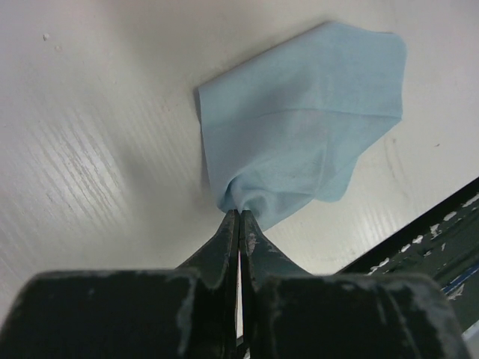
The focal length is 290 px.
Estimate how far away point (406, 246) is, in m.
0.214
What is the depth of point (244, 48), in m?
0.150
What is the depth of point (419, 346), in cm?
2.9
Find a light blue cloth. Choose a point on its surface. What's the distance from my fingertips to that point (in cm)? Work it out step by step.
Where the fingertips would meet: at (239, 216), depth ≈ 14.9 cm
Light blue cloth: at (290, 119), depth ≈ 15.6 cm
Forward = object depth − fingertip depth = 15.6 − 14.9 = 0.7 cm
Right of the fingertips ≈ 2.7 cm
Down from the fingertips ≈ -5.1 cm
Distance = √(forward² + right² + down²) = √(0.7² + 2.7² + (-5.1)²) = 5.8 cm
